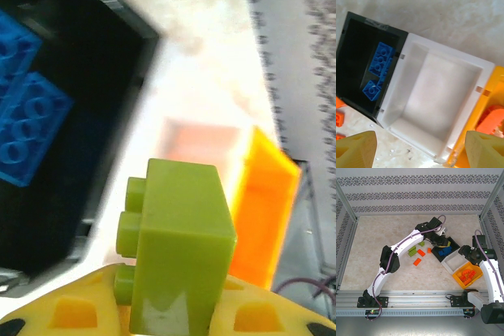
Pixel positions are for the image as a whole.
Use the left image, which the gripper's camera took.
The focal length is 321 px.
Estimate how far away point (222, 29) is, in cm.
35.6
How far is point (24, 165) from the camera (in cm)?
19.7
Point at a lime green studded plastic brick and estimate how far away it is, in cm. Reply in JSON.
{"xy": [177, 250], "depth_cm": 6.5}
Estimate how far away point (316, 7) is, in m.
0.41
